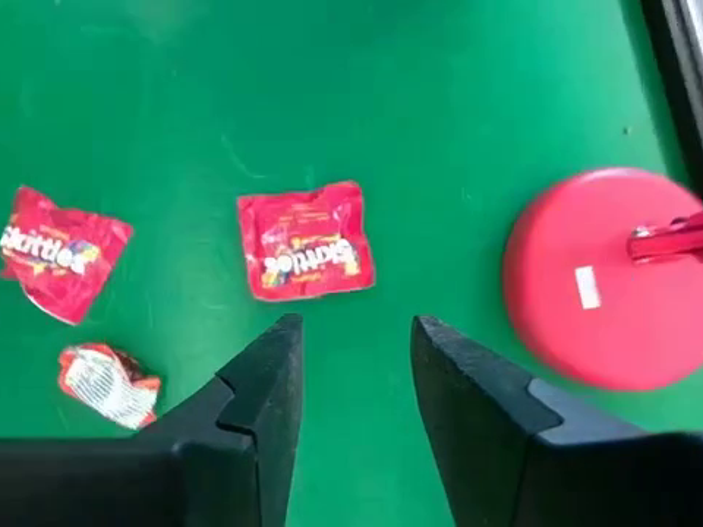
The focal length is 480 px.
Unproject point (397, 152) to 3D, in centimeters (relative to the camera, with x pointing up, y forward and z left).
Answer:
(7.7, 33.5, -3.2)

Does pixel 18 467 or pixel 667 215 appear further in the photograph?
pixel 667 215

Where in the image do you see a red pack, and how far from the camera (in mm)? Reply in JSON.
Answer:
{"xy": [302, 240], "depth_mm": 309}

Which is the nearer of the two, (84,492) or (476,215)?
(84,492)

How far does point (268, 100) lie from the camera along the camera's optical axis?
0.328m

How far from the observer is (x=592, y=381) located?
1.014ft

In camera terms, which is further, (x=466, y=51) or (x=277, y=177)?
(x=466, y=51)

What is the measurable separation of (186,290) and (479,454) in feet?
0.880

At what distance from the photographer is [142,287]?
1.001 ft

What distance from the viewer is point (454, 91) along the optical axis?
1.130 feet

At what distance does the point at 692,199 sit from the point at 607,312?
3.86 inches

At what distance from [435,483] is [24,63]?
39.7 centimetres

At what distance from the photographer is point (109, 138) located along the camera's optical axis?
1.027 feet

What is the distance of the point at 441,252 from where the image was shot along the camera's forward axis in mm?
331

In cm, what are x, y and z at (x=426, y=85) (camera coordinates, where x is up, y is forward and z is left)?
(12.7, 34.2, -5.3)

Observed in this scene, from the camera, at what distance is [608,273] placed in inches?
12.27

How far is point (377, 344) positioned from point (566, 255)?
13.4 cm

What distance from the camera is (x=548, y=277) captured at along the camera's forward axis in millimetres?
309
